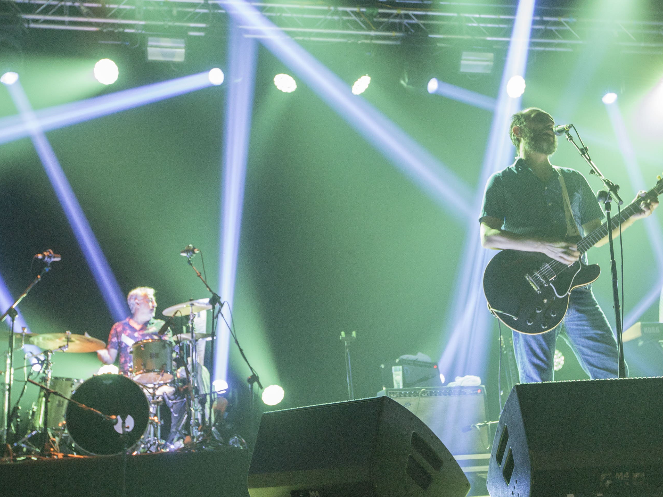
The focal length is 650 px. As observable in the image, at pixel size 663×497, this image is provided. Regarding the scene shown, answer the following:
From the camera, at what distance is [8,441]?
4300 mm

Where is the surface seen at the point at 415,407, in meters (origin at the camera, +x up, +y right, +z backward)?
(-1.25, 0.66, -5.09)

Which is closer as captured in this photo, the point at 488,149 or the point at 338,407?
the point at 338,407

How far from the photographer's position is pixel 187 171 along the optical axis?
707cm

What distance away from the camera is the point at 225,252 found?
23.2 ft

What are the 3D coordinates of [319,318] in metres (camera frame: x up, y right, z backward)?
(-0.79, -0.14, -7.30)

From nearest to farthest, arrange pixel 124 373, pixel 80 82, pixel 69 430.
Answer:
pixel 69 430 < pixel 124 373 < pixel 80 82

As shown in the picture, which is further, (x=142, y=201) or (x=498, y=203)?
(x=142, y=201)

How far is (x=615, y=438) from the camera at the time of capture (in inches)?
72.6

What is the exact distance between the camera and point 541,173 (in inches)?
123

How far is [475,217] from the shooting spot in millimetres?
7499

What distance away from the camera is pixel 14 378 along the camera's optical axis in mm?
5972

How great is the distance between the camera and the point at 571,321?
285cm

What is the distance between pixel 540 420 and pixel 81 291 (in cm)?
587

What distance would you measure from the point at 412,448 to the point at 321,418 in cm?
31

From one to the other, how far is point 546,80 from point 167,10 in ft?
13.7

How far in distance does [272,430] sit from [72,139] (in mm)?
5354

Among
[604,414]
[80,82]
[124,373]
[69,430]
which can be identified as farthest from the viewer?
[80,82]

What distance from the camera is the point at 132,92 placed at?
6.83 meters

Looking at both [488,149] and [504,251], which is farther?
[488,149]

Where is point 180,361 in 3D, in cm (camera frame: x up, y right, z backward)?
(-91, -121, -519)

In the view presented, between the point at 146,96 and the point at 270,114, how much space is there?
1318 millimetres

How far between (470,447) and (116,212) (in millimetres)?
4317
